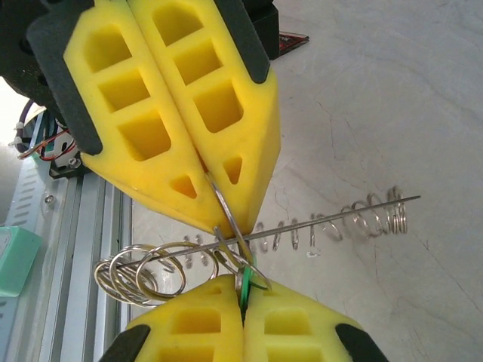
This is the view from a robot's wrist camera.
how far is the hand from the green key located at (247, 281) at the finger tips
1.3 cm
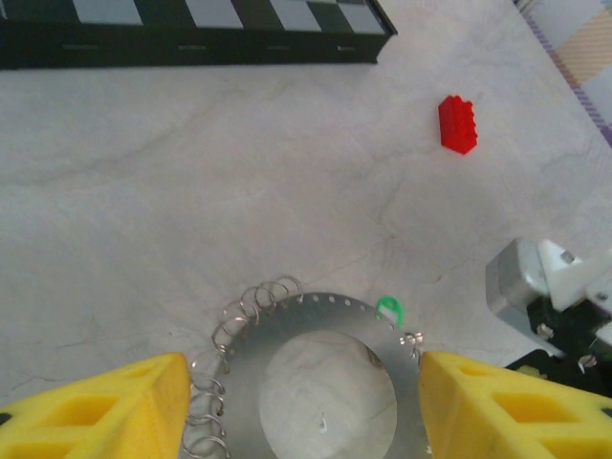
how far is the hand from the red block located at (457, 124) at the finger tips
37.8 cm
